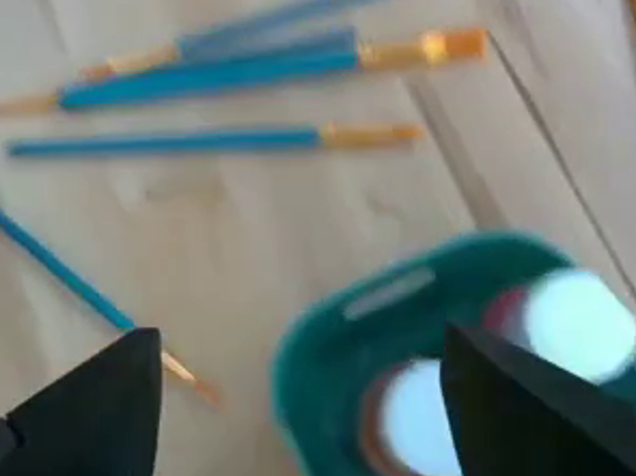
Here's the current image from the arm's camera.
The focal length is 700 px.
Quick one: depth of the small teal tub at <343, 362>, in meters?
0.260 meters

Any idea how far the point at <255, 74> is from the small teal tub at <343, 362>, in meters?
0.128 meters

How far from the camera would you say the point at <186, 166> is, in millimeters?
288 millimeters

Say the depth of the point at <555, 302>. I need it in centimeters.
17.5 centimeters

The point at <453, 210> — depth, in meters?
0.290 meters

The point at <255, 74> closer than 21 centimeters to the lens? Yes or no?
No

